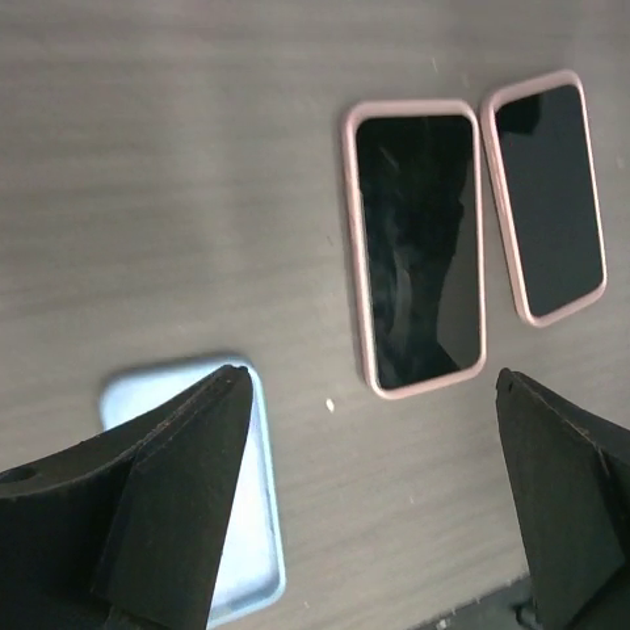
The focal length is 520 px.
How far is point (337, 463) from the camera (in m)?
0.315
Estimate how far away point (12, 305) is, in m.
0.224
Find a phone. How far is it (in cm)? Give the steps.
Location: (411, 151)
Endpoints: (408, 102), (429, 388)
Size in pixels = √((429 − 408)² + (388 − 102)²) = 287 px
Real size ≈ 16.6 cm
Depth = focal length × real size ÷ size in pixels = 520 × 16.6 ÷ 287 = 30.1 cm
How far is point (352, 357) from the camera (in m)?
0.304
